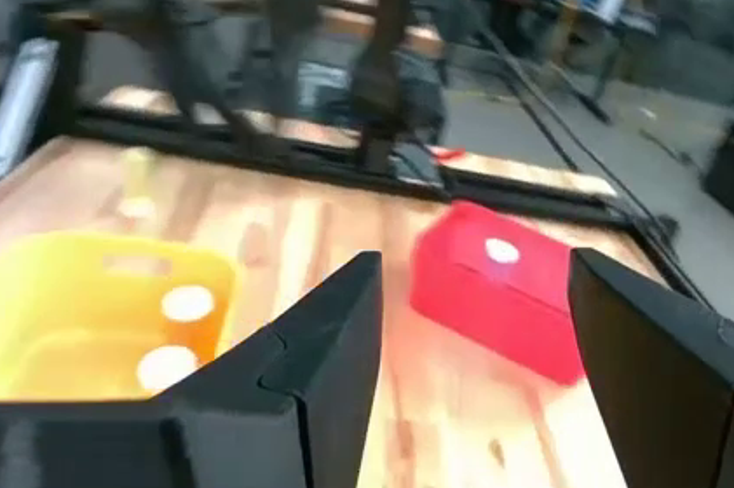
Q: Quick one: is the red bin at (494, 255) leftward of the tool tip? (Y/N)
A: N
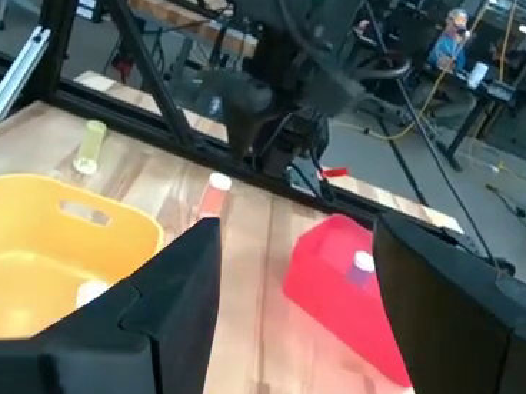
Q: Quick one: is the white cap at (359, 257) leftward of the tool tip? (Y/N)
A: N
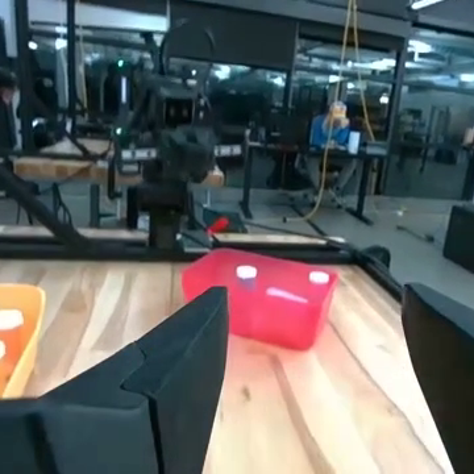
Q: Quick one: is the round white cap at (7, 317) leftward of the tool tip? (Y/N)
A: Y
